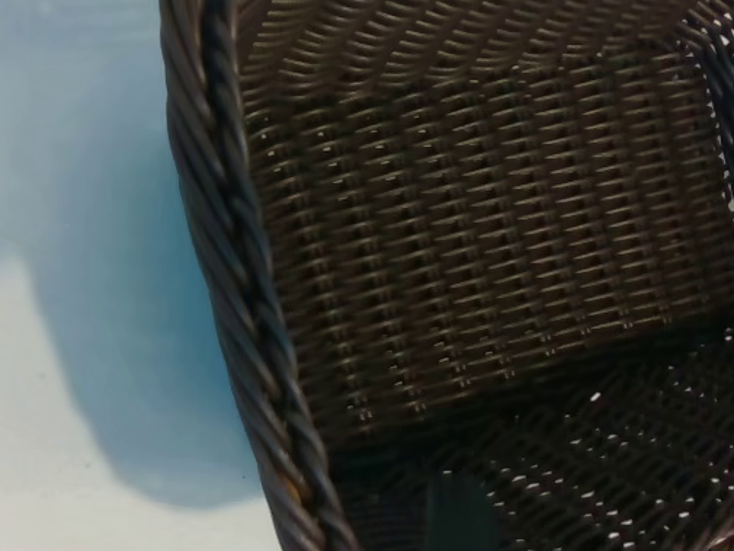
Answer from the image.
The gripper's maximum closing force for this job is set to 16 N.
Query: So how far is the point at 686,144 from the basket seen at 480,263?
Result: Roughly 9.0cm
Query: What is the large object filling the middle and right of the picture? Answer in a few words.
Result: A dark brown woven basket
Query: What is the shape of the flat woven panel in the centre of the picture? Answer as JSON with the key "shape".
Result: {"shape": "rectangular"}
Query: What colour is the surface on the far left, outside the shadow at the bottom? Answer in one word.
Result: White
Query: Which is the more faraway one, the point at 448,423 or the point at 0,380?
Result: The point at 448,423
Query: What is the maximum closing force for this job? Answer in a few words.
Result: 16 N
